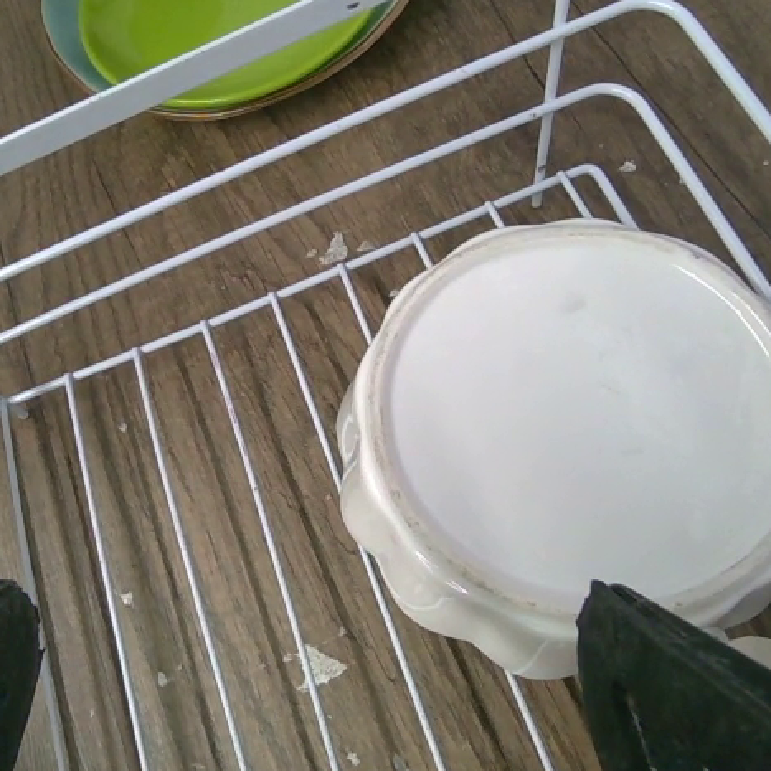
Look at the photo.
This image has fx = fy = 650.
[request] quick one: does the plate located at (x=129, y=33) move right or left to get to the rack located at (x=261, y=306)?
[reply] right
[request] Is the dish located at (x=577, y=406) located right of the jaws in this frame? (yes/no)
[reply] yes
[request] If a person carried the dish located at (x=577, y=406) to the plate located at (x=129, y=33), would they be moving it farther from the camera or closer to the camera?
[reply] farther
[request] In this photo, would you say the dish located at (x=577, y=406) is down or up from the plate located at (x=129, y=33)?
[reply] down
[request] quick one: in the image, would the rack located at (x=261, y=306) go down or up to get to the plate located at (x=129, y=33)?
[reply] up
